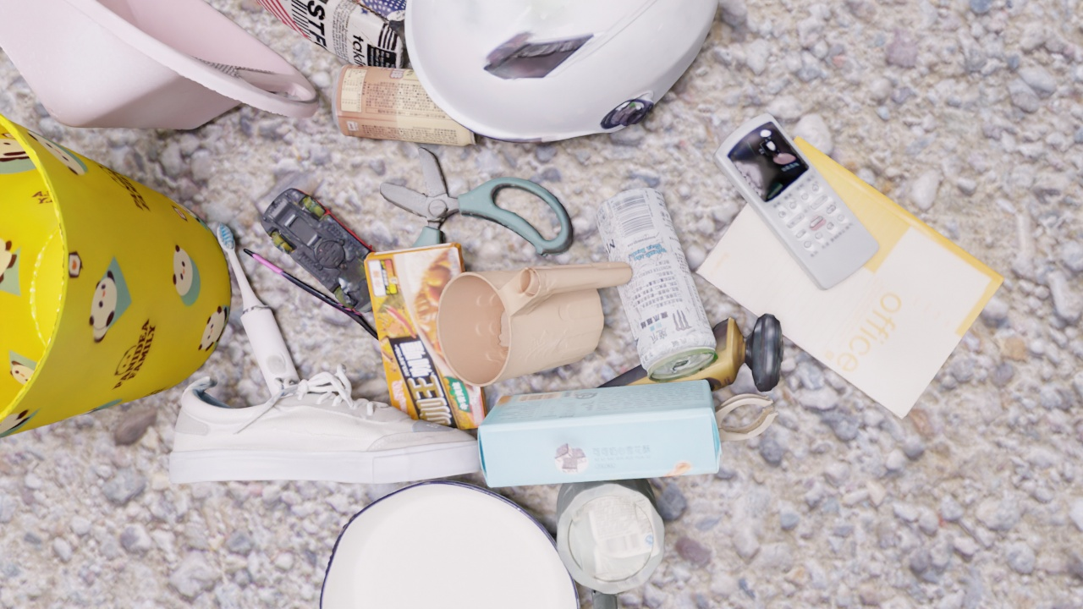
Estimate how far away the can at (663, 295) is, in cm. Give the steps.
Opposite edges: (625, 190), (684, 377)
True size ~ 15.3 cm
Size in the image = sqrt((684 - 625)**2 + (377 - 190)**2) = 196 px
Focal length ~ 780 px
Distance = focal length * true size / size in the image = 780 * 15.3 / 196 = 60.9 cm
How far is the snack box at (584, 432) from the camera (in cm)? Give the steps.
Opposite edges: (478, 445), (718, 426)
True size ~ 18.2 cm
Size in the image = sqrt((718 - 478)**2 + (445 - 426)**2) = 241 px
Distance = focal length * true size / size in the image = 780 * 18.2 / 241 = 58.9 cm
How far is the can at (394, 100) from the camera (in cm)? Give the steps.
Opposite edges: (335, 120), (473, 133)
True size ~ 11.4 cm
Size in the image = sqrt((473 - 335)**2 + (133 - 120)**2) = 139 px
Distance = focal length * true size / size in the image = 780 * 11.4 / 139 = 64.0 cm
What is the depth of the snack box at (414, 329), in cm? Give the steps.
Opposite edges: (414, 247), (441, 424)
True size ~ 14.6 cm
Size in the image = sqrt((441 - 414)**2 + (424 - 247)**2) = 179 px
Distance = focal length * true size / size in the image = 780 * 14.6 / 179 = 63.6 cm
